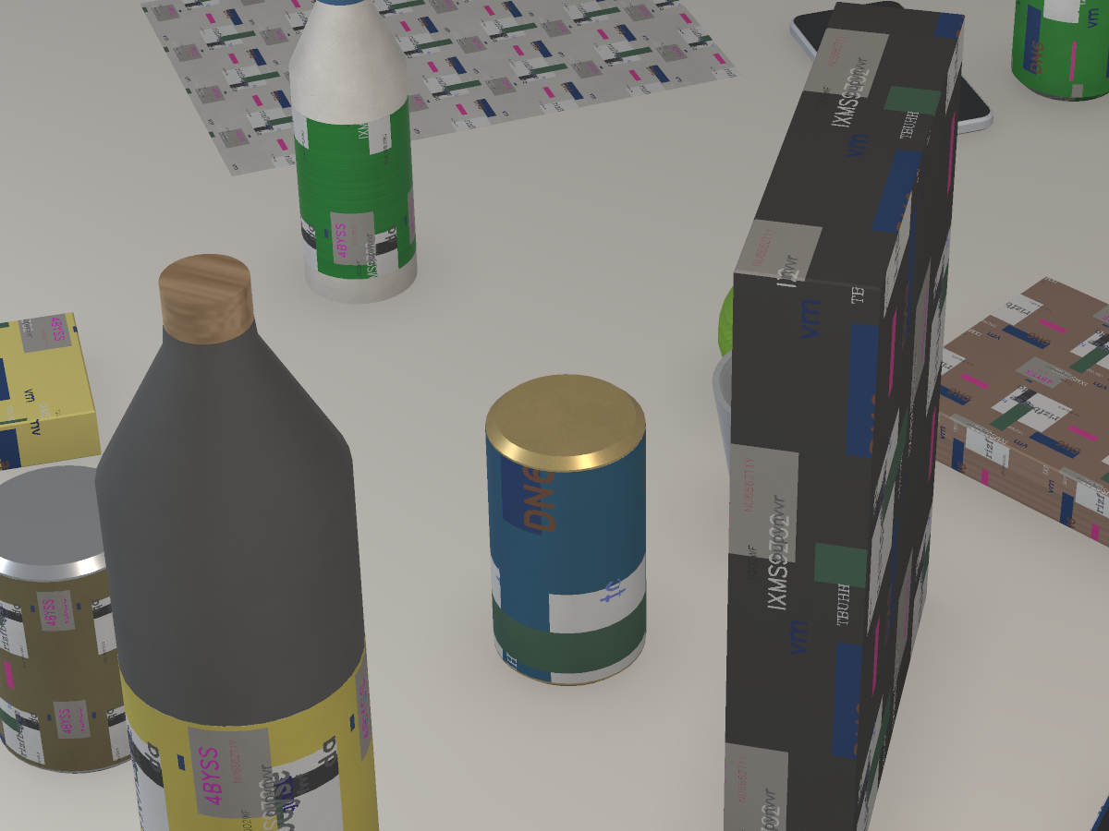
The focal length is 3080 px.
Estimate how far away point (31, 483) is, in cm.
125.4
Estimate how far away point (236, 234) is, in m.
1.611
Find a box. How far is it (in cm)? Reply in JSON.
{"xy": [838, 420], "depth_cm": 106.9}
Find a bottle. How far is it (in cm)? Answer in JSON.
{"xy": [236, 580], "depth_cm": 102.6}
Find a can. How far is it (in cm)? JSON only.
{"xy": [567, 528], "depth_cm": 125.8}
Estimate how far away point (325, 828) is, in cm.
110.5
